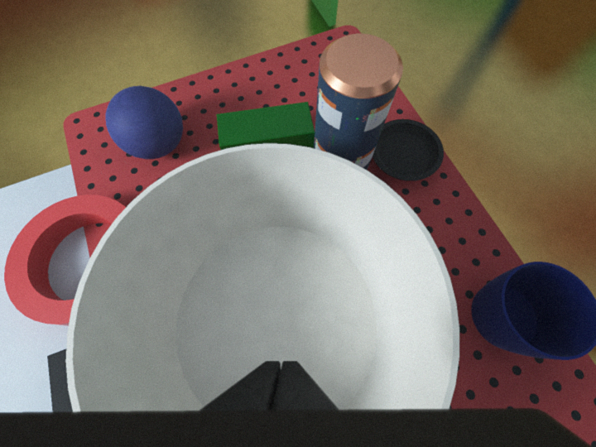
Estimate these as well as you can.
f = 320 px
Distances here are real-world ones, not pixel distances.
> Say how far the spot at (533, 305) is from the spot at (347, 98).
0.234 m
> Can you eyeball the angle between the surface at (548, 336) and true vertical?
9 deg
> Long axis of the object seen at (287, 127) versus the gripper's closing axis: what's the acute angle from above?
9 deg
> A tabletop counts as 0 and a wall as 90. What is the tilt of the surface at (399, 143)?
0 deg
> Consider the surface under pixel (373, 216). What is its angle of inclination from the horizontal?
82 deg
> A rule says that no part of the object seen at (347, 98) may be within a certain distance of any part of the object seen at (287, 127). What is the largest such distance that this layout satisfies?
0.006 m
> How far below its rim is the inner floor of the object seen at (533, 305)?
0.053 m
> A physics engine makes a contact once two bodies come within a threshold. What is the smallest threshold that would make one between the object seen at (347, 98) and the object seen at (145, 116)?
0.129 m
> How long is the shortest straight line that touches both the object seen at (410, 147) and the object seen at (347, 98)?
0.007 m
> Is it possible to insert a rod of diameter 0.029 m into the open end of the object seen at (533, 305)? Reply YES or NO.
YES
